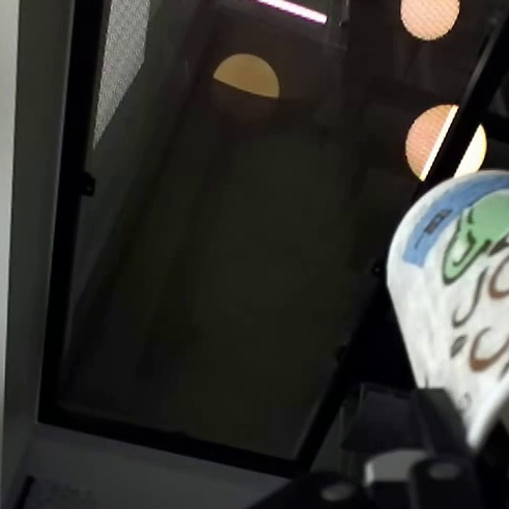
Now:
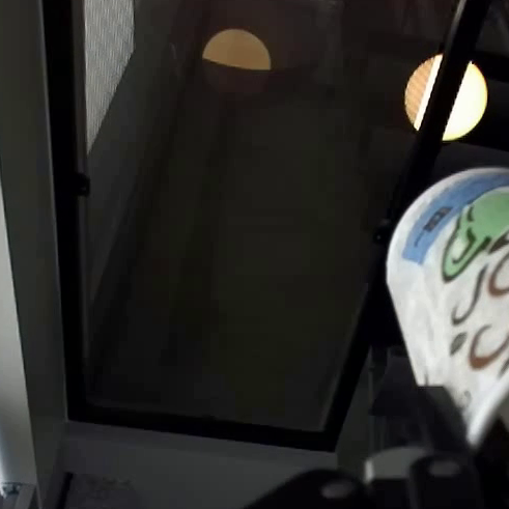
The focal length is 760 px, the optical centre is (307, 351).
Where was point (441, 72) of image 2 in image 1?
[459, 113]
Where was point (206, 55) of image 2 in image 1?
[217, 75]
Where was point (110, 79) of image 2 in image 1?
[120, 85]
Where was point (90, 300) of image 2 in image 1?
[76, 302]
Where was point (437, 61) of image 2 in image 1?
[449, 106]
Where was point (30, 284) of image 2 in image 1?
[23, 277]
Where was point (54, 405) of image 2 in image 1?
[25, 406]
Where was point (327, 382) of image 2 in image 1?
[305, 410]
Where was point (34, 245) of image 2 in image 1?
[33, 238]
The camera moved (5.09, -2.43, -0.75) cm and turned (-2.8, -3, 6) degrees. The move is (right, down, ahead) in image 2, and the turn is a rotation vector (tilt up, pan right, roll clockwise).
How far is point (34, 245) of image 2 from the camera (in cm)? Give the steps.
Match in image 1: (33, 238)
Lens distortion: small
Without the rotation = (33, 238) rotated by (2.8, 3, -6) degrees = (63, 229)
Disparity in x = 63 - 34 = 29 px
Pixels from centre = 63 - 307 = -244 px
Depth = (focal length * move right - pixels from centre * move ahead) / disparity = (760 * 5.09 - (-244) * (-0.75)) / 29 = (3868.4 - 183) / 29 = 3685.4 / 29 = 127.1 cm
